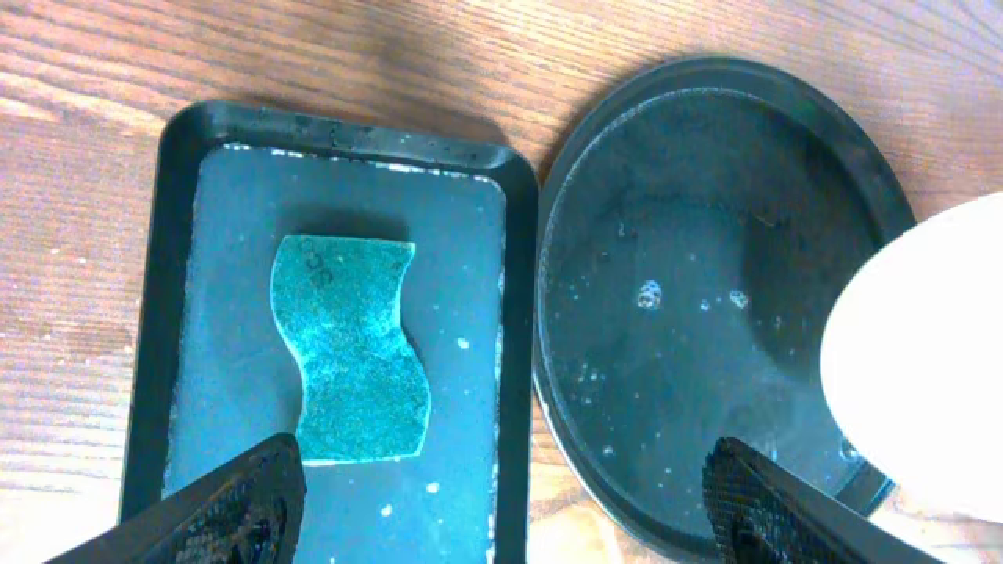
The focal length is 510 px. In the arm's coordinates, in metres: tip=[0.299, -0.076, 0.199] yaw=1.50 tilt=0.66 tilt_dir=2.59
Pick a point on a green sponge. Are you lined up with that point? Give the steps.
Green sponge: pixel (348, 373)
Where the gripper would land if lowered straight down: (382, 385)
Gap right in the picture: about -0.018 m
Gap up in the picture: about 0.007 m
Picture right, in the arm's axes = (cos(yaw), sin(yaw)) = (cos(1.50), sin(1.50)) = (0.071, 0.997)
Picture up, in the arm's axes = (-sin(yaw), cos(yaw)) = (-0.997, 0.071)
Move = gap right * picture right + gap up * picture up = -0.018 * (0.071, 0.997) + 0.007 * (-0.997, 0.071) = (-0.008, -0.017) m
Goal = tip + move = (0.299, -0.076) + (-0.008, -0.017) = (0.291, -0.093) m
Length of the move = sqrt((-0.008)^2 + (-0.017)^2) = 0.019 m
Lined up (within 0.02 m)? 0.019 < 0.02, so yes
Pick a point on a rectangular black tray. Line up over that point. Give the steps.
Rectangular black tray: pixel (455, 282)
Where the gripper would land if lowered straight down: (382, 385)
Gap right in the picture: about 0.043 m
Gap up in the picture: about 0.059 m
Picture right, in the arm's axes = (cos(yaw), sin(yaw)) = (cos(1.50), sin(1.50)) = (0.071, 0.997)
Picture up, in the arm's axes = (-sin(yaw), cos(yaw)) = (-0.997, 0.071)
Move = gap right * picture right + gap up * picture up = 0.043 * (0.071, 0.997) + 0.059 * (-0.997, 0.071) = (-0.056, 0.047) m
Goal = tip + move = (0.299, -0.076) + (-0.056, 0.047) = (0.243, -0.029) m
Length of the move = sqrt((-0.056)^2 + 0.047^2) = 0.073 m
Lined up already (within 0.02 m)? 0.073 >= 0.02, so no
